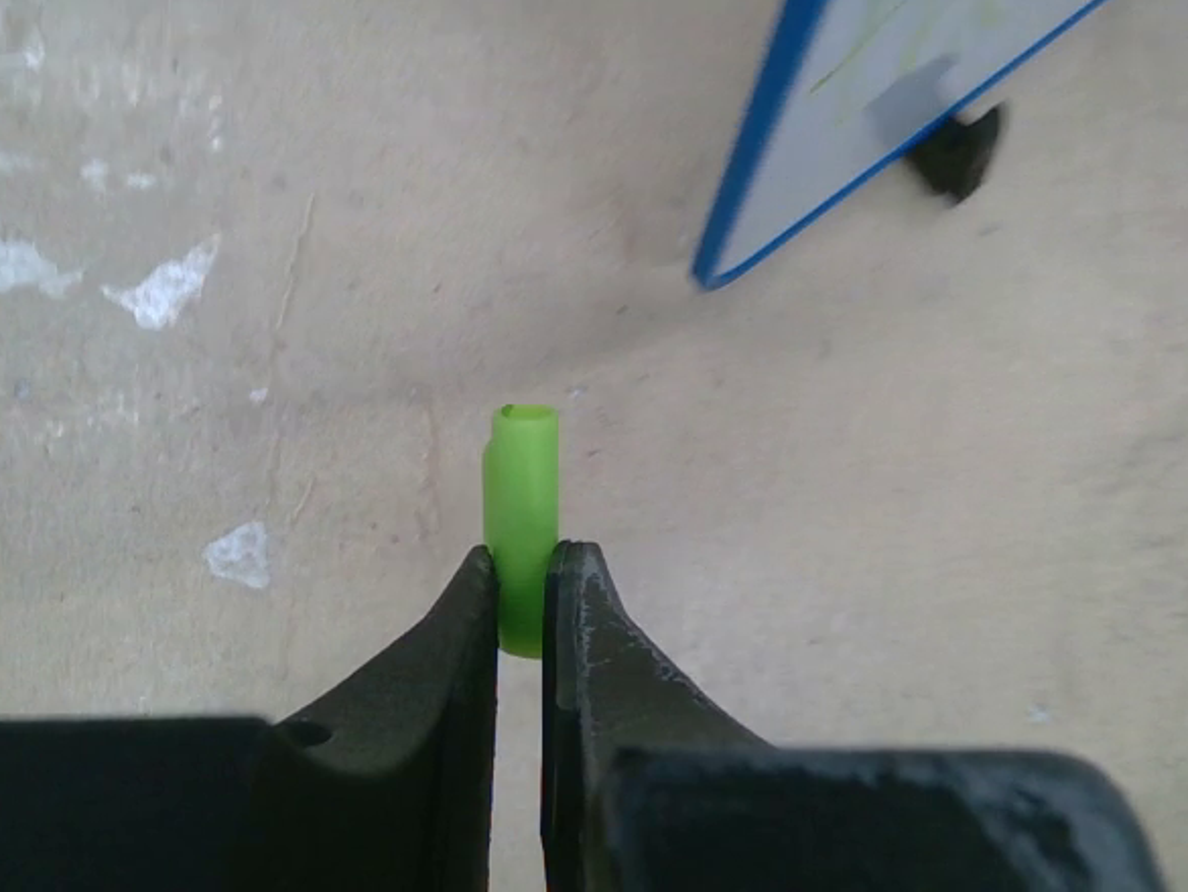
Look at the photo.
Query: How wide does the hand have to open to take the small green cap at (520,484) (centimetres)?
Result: Around 1.2 centimetres across.
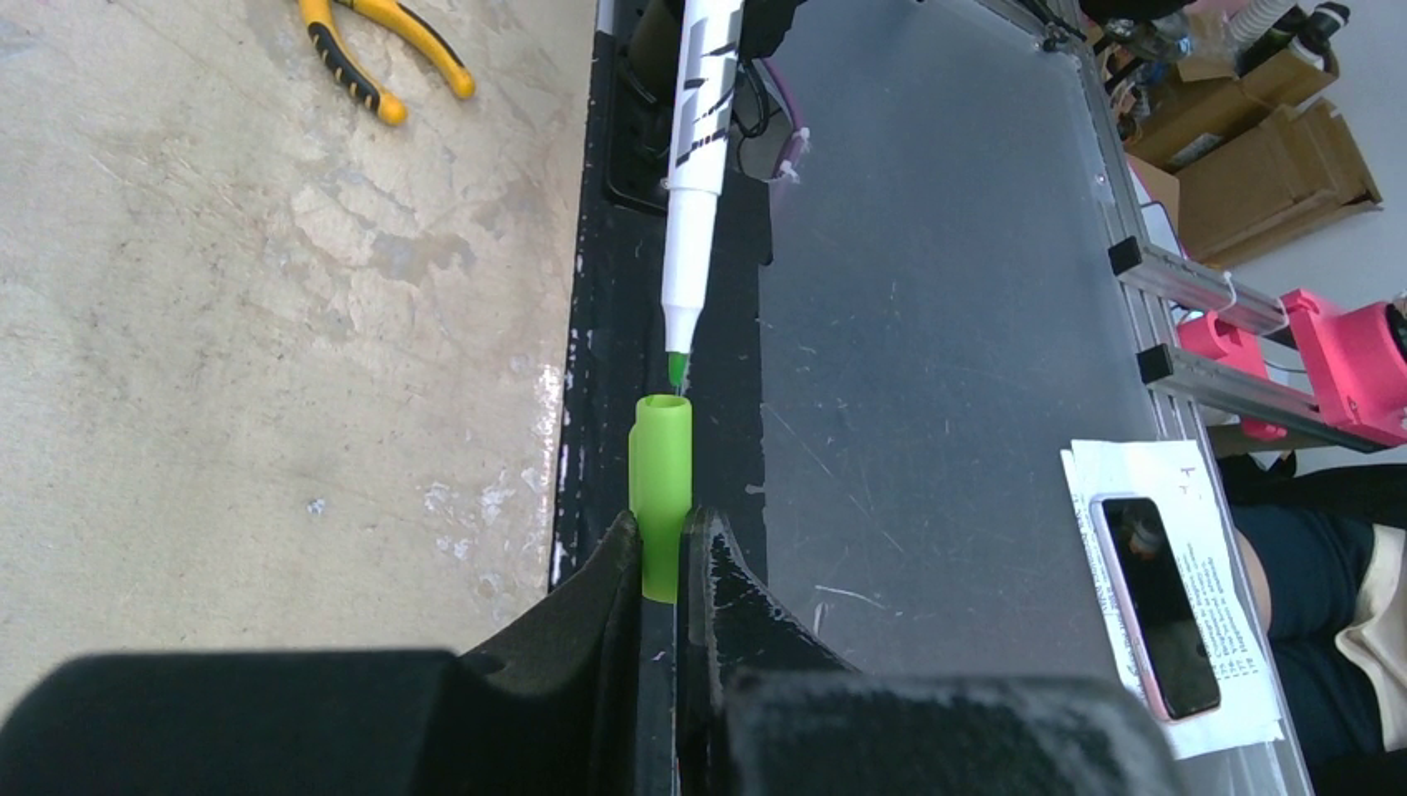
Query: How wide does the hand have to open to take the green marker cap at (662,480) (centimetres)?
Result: Around 1.2 centimetres across.
